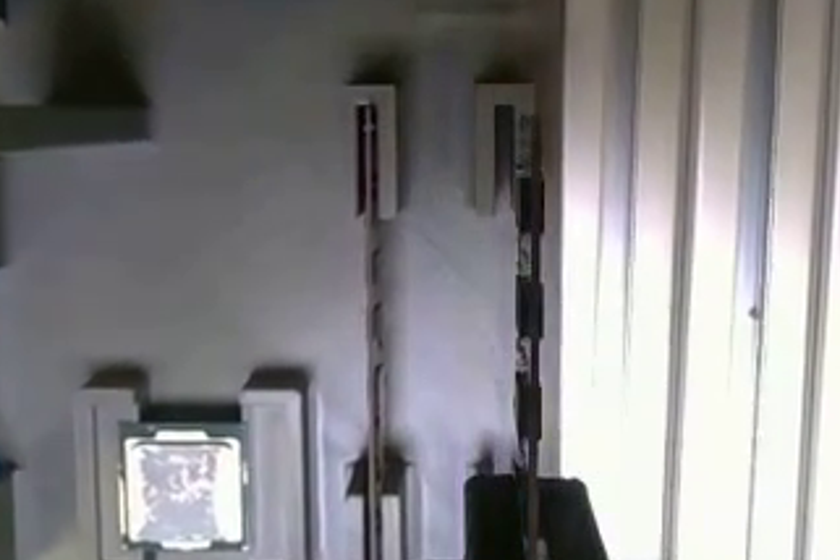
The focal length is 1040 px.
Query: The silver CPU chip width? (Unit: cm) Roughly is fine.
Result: 3 cm
